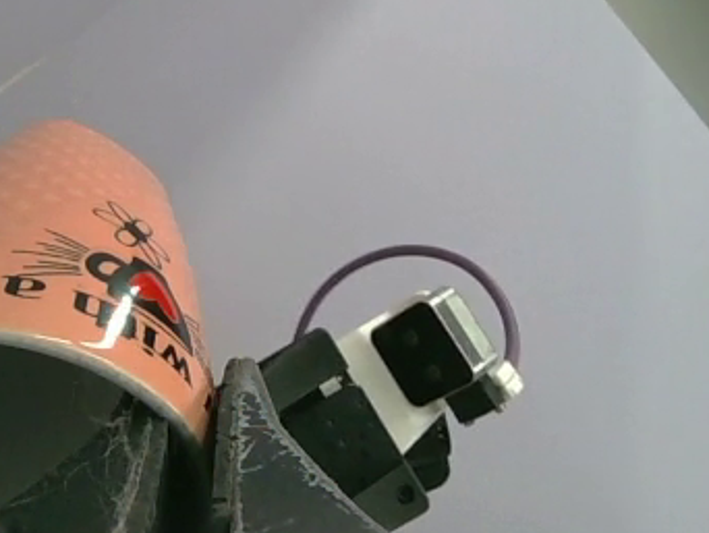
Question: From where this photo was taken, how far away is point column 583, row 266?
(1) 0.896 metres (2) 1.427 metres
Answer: 1

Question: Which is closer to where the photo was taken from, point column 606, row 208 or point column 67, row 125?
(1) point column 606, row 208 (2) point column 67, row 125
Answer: 2

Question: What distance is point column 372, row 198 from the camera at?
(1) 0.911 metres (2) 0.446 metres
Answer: 1

